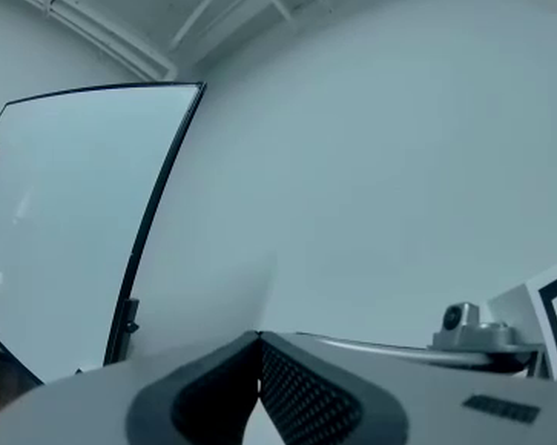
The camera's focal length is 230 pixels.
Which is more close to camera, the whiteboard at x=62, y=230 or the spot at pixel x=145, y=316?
The whiteboard at x=62, y=230.

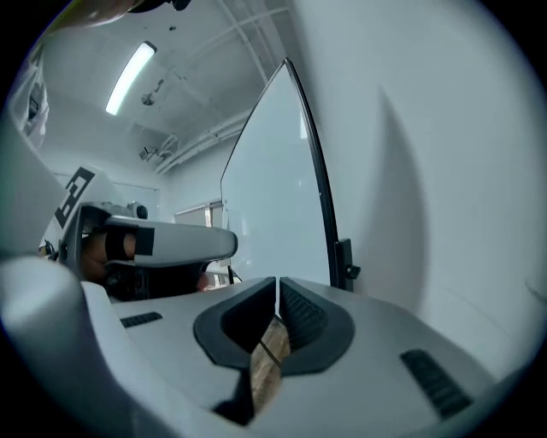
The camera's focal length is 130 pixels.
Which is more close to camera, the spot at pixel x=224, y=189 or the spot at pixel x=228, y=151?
The spot at pixel x=224, y=189.

